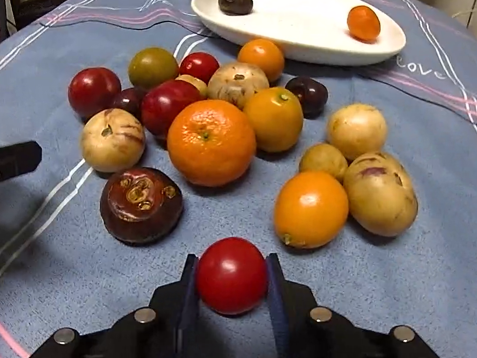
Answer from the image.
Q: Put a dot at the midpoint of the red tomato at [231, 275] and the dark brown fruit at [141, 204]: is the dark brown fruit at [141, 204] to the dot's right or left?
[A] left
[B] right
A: A
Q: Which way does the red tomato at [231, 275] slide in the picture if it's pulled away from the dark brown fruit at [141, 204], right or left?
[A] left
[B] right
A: B
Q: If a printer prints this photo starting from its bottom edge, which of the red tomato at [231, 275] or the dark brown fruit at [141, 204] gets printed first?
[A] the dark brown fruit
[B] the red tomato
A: B
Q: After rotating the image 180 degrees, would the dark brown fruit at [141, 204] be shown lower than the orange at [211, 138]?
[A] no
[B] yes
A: A
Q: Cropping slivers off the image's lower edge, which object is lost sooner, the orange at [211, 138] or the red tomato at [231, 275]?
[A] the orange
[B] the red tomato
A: B
